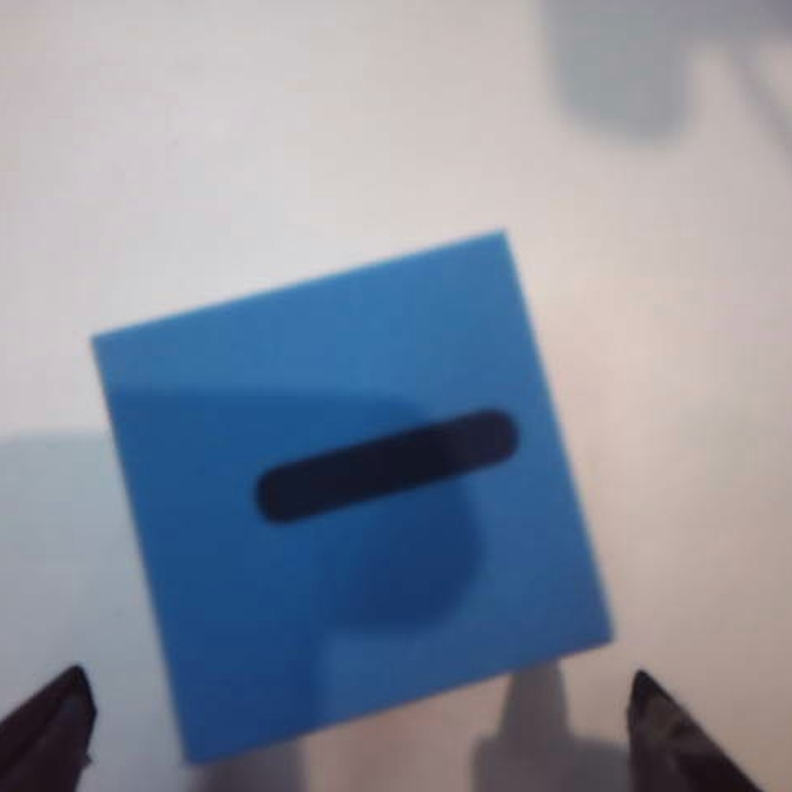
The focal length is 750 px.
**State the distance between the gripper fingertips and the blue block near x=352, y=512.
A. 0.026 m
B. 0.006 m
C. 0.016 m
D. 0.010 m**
A. 0.026 m

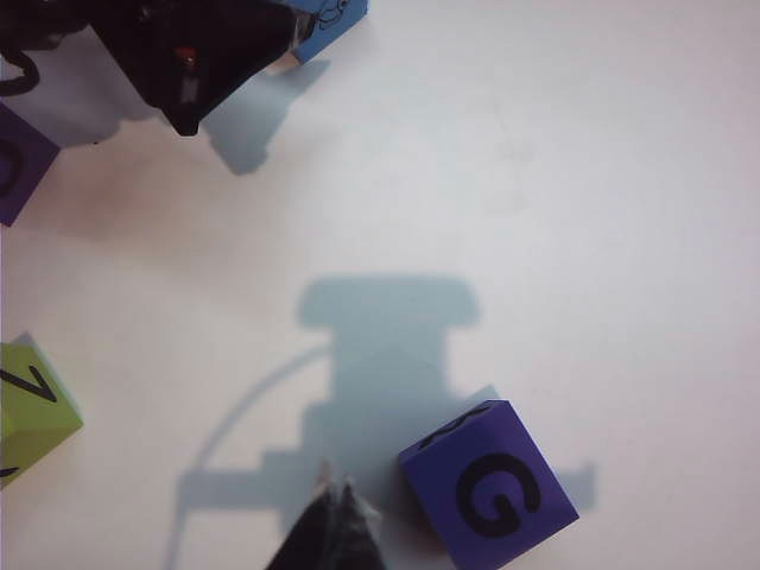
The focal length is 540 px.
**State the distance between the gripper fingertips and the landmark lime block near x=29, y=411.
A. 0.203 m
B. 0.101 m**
A. 0.203 m

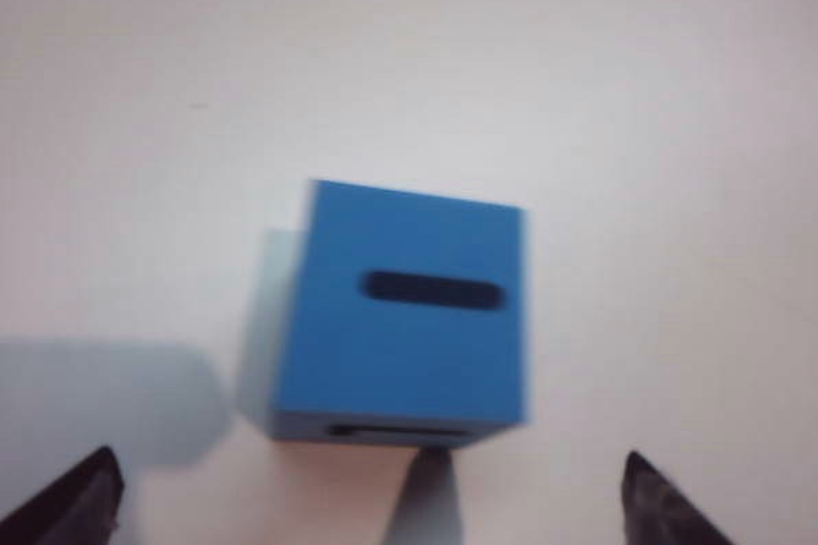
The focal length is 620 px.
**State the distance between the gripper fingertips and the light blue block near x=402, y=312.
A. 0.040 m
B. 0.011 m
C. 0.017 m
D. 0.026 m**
A. 0.040 m

